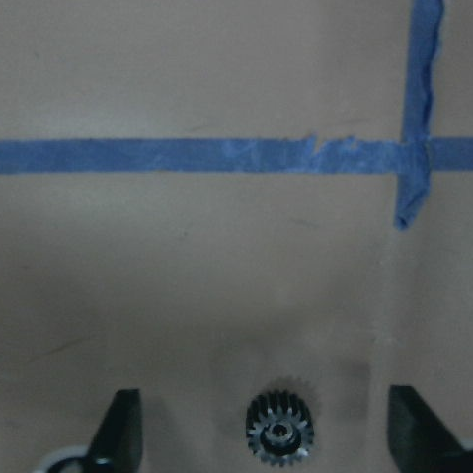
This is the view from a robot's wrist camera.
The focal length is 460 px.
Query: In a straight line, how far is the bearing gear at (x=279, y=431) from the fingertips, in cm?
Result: 1.2 cm
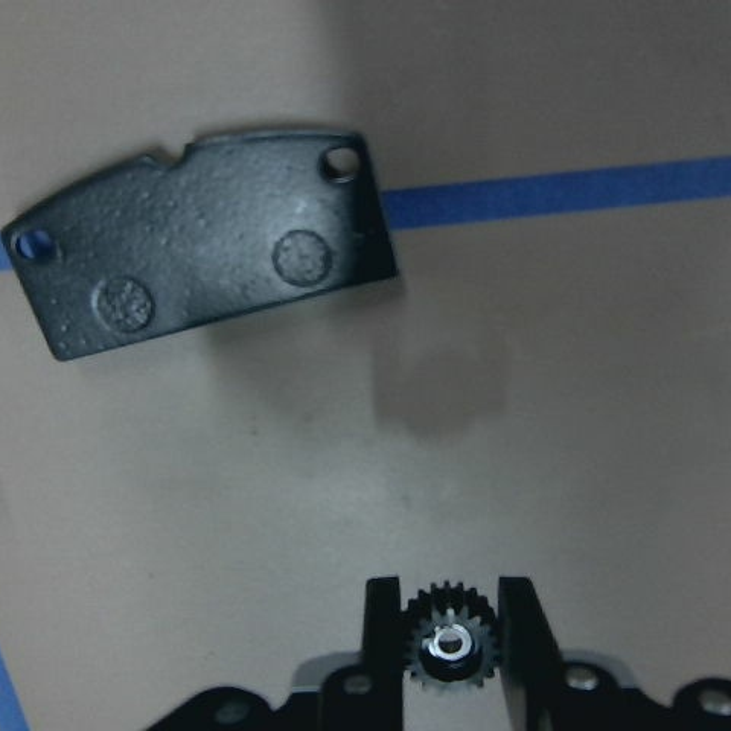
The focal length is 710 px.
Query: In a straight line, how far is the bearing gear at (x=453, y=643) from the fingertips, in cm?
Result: 0.6 cm
